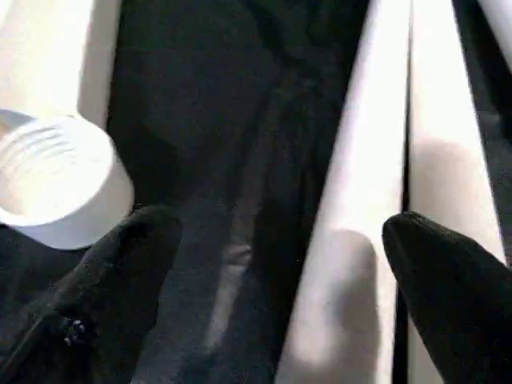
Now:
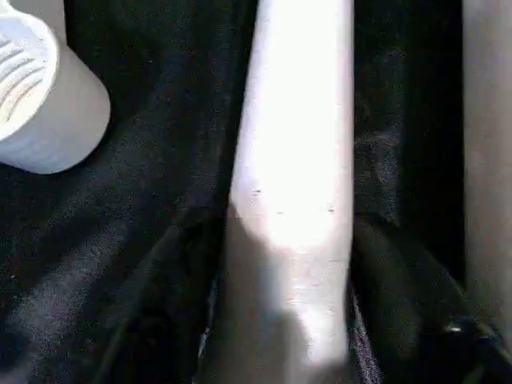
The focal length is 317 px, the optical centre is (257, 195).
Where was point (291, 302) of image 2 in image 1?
out of view
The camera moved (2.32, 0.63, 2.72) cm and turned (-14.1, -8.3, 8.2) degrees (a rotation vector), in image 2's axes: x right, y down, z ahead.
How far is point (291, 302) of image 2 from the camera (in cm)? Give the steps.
Same point in image 1: out of view, so can't triangulate
Depth by eye ≈ 8.3 cm
